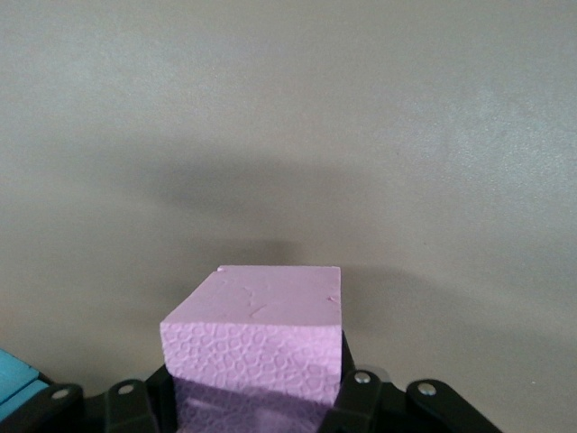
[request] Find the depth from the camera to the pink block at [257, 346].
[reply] Maybe 11.1 centimetres.
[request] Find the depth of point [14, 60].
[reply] Maybe 25.1 centimetres.
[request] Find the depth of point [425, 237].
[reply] Maybe 21.3 centimetres.
